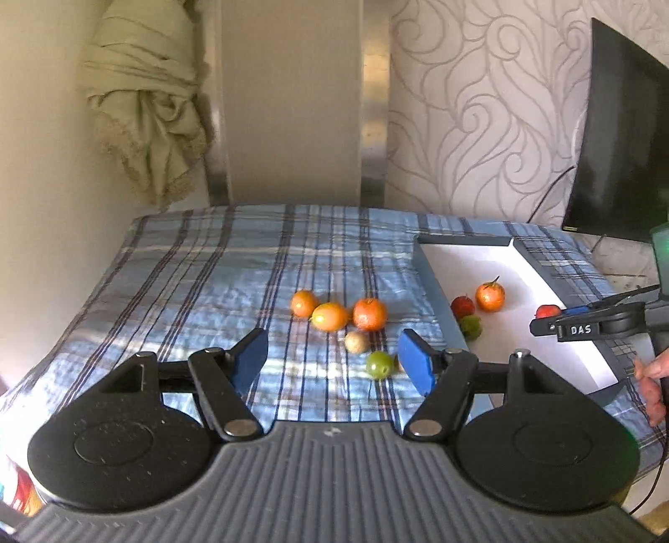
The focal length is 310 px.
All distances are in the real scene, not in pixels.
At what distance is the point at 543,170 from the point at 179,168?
2.690 ft

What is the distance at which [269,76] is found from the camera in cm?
52.3

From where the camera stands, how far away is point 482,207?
0.687 meters

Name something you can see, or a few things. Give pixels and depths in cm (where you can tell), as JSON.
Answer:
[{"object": "bed", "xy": [188, 267], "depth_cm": 43.5}, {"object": "tray", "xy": [540, 261]}]

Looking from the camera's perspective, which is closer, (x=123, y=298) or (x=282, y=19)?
(x=123, y=298)

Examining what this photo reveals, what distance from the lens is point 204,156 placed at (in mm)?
605

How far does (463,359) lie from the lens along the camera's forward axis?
0.304 feet

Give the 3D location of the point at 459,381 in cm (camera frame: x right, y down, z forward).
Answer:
(3.5, 3.3, 7.8)

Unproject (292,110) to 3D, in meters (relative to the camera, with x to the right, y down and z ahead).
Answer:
(-0.081, -0.299, 0.560)

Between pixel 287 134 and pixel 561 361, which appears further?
pixel 287 134

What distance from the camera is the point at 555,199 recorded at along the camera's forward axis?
0.648m

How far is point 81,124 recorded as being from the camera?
0.385 m

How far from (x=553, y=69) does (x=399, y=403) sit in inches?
29.88

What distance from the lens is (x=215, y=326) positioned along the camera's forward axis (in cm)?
33.3

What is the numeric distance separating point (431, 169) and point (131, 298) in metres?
0.630

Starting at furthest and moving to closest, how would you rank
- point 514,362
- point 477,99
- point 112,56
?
point 477,99, point 112,56, point 514,362

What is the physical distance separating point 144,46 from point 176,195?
1.028 feet

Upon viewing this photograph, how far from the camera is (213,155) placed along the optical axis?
0.606m
